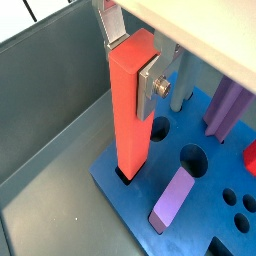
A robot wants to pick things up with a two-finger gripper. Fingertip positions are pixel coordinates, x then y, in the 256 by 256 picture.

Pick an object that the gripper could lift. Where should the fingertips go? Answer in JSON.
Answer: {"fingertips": [[155, 188], [183, 220]]}

